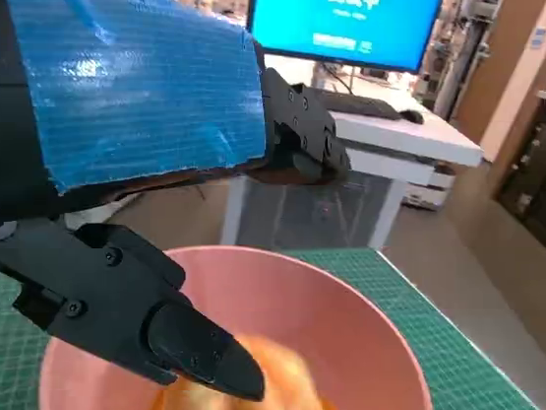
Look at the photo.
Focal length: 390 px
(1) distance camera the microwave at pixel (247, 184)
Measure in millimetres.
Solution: no microwave in this image
(2) Where in the image can you see a bowl?
Solution: (367, 326)
